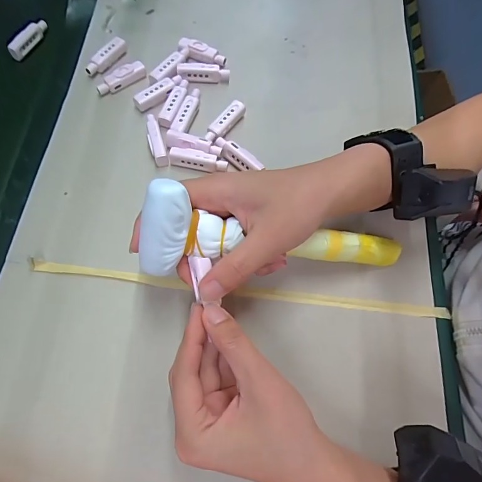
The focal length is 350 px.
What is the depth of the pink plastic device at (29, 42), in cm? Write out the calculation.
Endpoints: (44, 20), (11, 56)
True size ≈ 5.7 cm
Size in the image = √((44 − 11)² + (56 − 20)²) = 49 px
Depth = focal length × true size / size in the image = 350 × 5.7 / 49 = 40.7 cm
